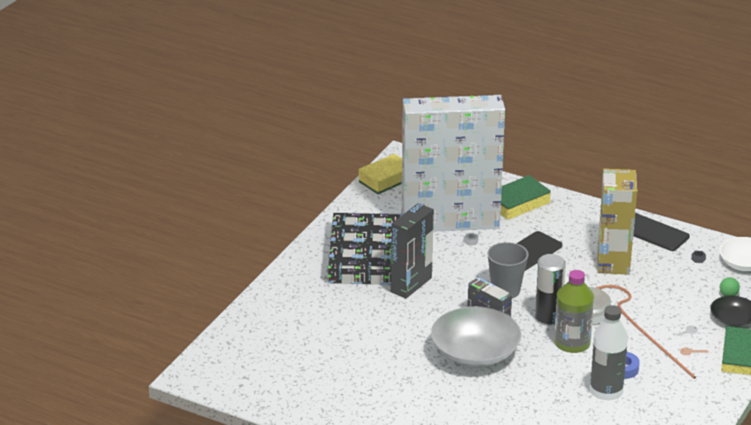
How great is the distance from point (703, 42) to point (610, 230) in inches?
87.82

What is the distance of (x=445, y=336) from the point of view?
4.122 m

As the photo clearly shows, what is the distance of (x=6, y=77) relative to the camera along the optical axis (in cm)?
619.1

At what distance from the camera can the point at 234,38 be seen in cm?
638.5

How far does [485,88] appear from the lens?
6.154 m

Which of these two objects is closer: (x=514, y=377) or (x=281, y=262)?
(x=514, y=377)

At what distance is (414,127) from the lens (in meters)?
4.303

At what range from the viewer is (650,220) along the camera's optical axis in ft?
14.663

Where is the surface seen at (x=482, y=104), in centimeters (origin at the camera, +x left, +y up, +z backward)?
(-20.9, 21.3, -431.3)

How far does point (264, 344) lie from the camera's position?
4.126m

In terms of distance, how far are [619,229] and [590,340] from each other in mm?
263

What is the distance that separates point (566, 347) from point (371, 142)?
1891 millimetres

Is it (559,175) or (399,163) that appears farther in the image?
(559,175)

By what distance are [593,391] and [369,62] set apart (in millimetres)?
2432

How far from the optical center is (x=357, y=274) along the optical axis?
4278mm

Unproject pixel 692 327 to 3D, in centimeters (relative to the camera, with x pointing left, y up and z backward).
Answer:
(-60.3, -21.8, -417.3)

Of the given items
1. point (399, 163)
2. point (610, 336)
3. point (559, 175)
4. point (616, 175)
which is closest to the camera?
point (610, 336)
